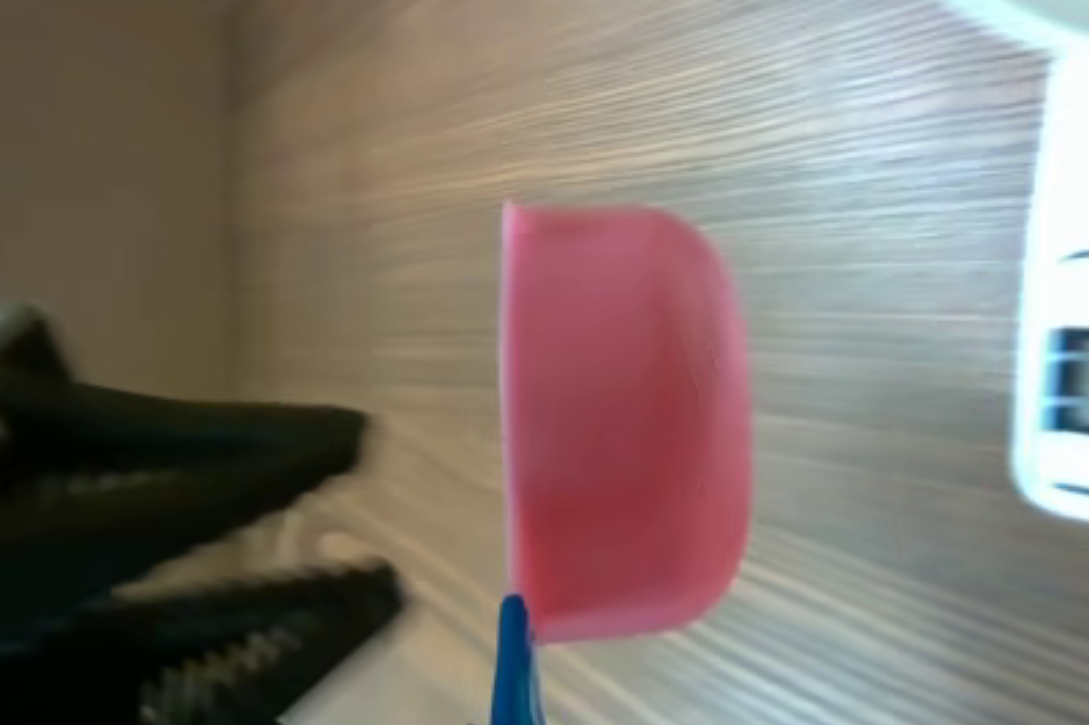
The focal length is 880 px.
Find the distance between the pink plastic scoop and the camera.
(A) 4.6 centimeters (B) 2.9 centimeters (C) 7.3 centimeters (D) 11.6 centimeters

(D) 11.6 centimeters

Would a ruler show the pink plastic scoop as wider than 6.8 centimeters?
(A) No (B) Yes

(A) No

Whats the length of the pink plastic scoop
(A) 13.7 centimeters (B) 20.9 centimeters (C) 5.9 centimeters (D) 9.0 centimeters

(C) 5.9 centimeters

